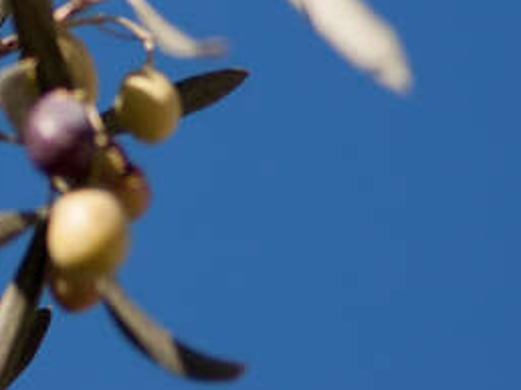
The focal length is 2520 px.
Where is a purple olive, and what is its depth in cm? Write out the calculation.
Location: (61, 136)
Opposite edges: (49, 91), (73, 180)
Apparent size = √((73 - 49)² + (180 - 91)²) = 92 px
Actual size ≈ 1.6 cm
Depth = focal length × actual size / apparent size = 2520 × 1.6 / 92 = 43.8 cm
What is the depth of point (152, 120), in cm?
45.4
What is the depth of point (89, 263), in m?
0.431
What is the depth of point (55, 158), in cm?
43.8
